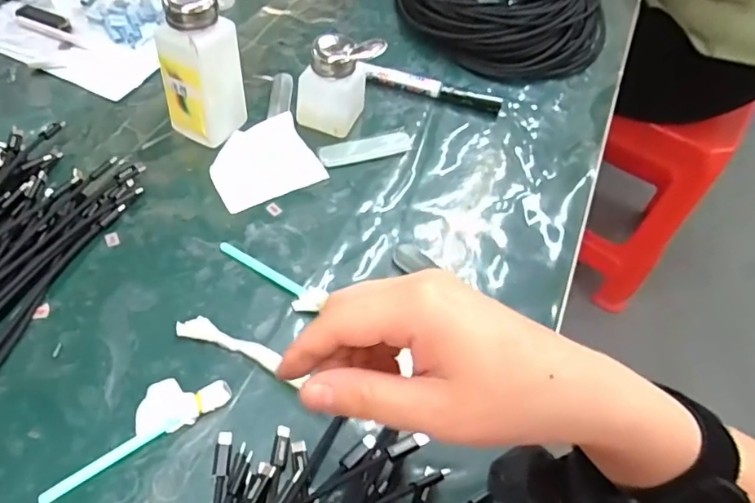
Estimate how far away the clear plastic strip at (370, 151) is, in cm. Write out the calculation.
Endpoints: (319, 159), (412, 140)
Physical span ≈ 8.7 cm
Span in the image = √((412 − 319)² + (159 − 140)²) = 95 px
Focal length ≈ 520 px
Depth = focal length × physical span ÷ span in the image = 520 × 8.7 ÷ 95 = 47.6 cm
